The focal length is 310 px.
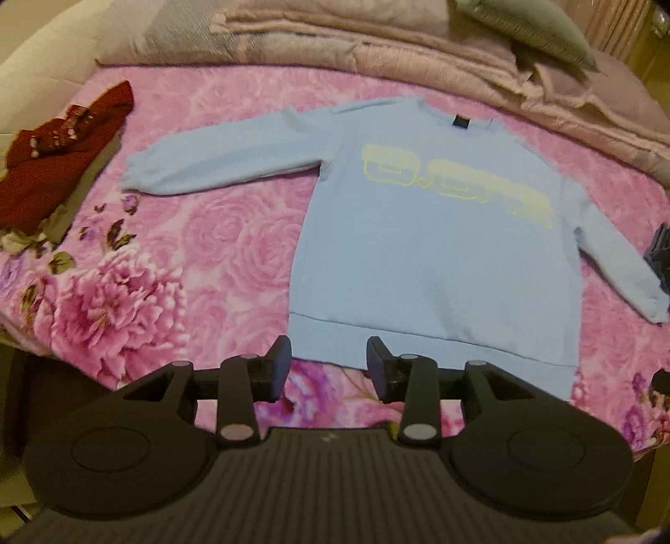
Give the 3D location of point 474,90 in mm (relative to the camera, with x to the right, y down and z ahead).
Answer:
(327, -398, 560)

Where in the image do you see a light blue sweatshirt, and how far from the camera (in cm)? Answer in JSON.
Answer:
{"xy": [435, 250], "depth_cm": 42.5}

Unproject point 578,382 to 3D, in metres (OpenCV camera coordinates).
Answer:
(0.387, 0.177, 0.341)

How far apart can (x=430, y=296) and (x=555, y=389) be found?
24.1cm

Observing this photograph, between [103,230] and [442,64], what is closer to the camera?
[103,230]

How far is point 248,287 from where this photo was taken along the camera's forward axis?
396 mm

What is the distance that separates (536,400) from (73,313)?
54.5 centimetres

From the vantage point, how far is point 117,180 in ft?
1.563

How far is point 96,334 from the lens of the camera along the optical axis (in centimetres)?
35.5

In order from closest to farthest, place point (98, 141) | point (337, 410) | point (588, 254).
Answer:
1. point (337, 410)
2. point (588, 254)
3. point (98, 141)

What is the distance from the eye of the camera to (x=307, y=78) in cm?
59.8

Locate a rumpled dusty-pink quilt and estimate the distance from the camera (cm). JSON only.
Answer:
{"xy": [418, 55], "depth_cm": 54.3}

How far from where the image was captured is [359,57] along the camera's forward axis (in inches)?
22.49

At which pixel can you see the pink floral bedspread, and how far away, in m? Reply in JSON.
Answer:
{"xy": [176, 250], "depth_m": 0.416}

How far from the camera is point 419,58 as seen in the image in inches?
21.48

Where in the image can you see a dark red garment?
(55, 163)

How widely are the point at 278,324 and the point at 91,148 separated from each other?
1.777ft

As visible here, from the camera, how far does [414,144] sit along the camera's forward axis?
519 mm

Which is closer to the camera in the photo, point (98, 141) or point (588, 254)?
point (588, 254)

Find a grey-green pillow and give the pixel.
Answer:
[527, 29]

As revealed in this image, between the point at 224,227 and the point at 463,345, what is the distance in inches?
14.48

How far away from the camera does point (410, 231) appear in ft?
1.437
